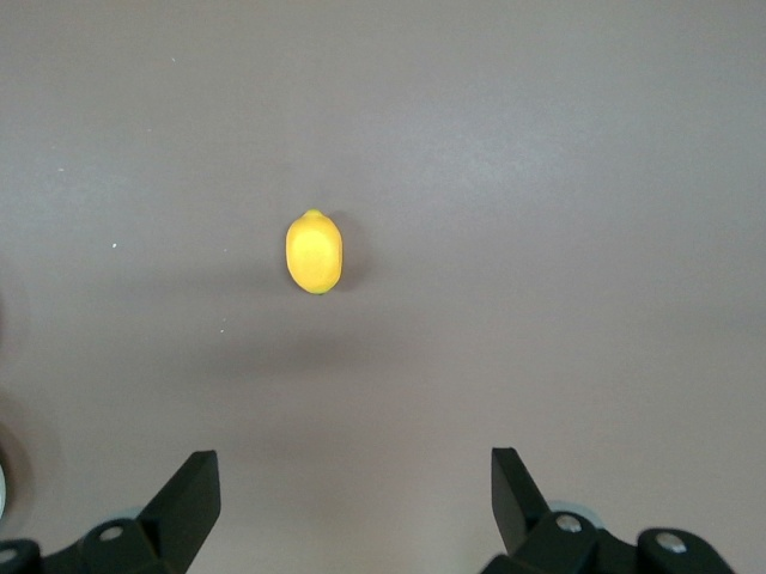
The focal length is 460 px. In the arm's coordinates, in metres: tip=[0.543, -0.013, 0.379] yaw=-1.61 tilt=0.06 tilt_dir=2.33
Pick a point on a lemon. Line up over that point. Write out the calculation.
Lemon: at (315, 244)
Spot straight below the gripper: (386, 288)
Error right in the picture ≈ -0.071 m
Error up in the picture ≈ 0.055 m
Picture right, in the arm's axes = (cos(yaw), sin(yaw)) = (cos(-1.61), sin(-1.61)) = (-0.039, -0.999)
Picture up, in the arm's axes = (-sin(yaw), cos(yaw)) = (0.999, -0.039)
Move = error right * picture right + error up * picture up = -0.071 * (-0.039, -0.999) + 0.055 * (0.999, -0.039) = (0.058, 0.069) m
Goal = tip + move = (0.543, -0.013) + (0.058, 0.069) = (0.601, 0.056) m
Length of the move = sqrt(0.058^2 + 0.069^2) = 0.090 m
Lined up already (within 0.02 m)? 0.090 >= 0.02, so no
